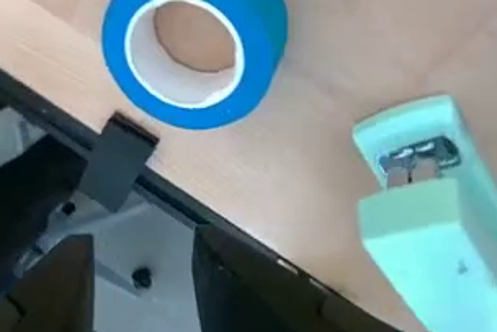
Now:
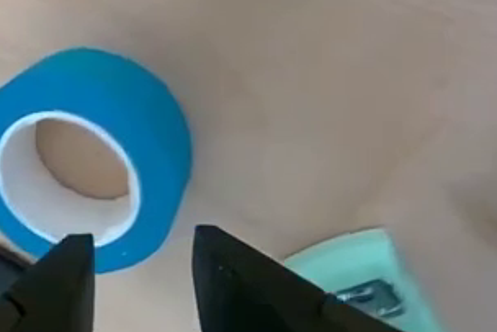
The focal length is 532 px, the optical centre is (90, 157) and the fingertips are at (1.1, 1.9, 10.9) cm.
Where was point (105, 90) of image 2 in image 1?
out of view
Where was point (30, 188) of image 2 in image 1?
[151, 62]
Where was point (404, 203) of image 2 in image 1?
[470, 72]
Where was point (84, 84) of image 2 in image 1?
out of view
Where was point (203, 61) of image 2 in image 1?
out of view
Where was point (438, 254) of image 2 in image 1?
out of view
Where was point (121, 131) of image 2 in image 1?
[233, 12]
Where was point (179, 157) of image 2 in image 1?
[276, 36]
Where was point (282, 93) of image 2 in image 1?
out of view
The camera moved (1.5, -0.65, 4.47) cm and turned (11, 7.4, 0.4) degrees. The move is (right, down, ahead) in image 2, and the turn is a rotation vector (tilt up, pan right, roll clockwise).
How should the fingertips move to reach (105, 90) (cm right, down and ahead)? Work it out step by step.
Same point in image 1: out of view, so can't triangulate
Depth by eye ≈ 13.7 cm
Right of the camera = (x − centre x) × depth ÷ focal length = (105 − 90) × 13.7 ÷ 532 = 0.4 cm
Down from the camera = (y − centre y) × depth ÷ focal length = (90 − 157) × 13.7 ÷ 532 = -1.7 cm
Offset = (right, down, depth) − fingertips = (0.4, -1.7, 13.7) − (1.1, 1.9, 10.9) = (-0.7, -3.6, 2.8) cm
Would the fingertips close on that exact spot? no
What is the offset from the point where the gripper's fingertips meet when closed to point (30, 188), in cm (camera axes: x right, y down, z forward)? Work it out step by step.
Same point in image 1: (151, 62)
Lens distortion: small
Corrected for the turn = (151, 62) rotated by (-11, -7.4, -0.4) degrees = (81, 165)
Disparity in x = 81 − 30 = 51 px
Pixels from centre = 81 − 90 = -9 px
Depth = (focal length × move right − pixels from centre × move ahead) ÷ disparity = (532 × 1.5 − (-9) × 4.47) ÷ 51 = (798 − (-40.23)) ÷ 51 = 838.23 ÷ 51 = 16.4 cm
Right of the camera = (x − centre x) × depth ÷ focal length = (30 − 90) × 16.4 ÷ 532 = -1.8 cm
Down from the camera = (y − centre y) × depth ÷ focal length = (188 − 157) × 16.4 ÷ 532 = 1.0 cm
Offset = (right, down, depth) − fingertips = (-1.8, 1.0, 16.4) − (1.1, 1.9, 10.9) = (-2.9, -0.9, 5.5) cm
Would the fingertips close on that exact spot? no
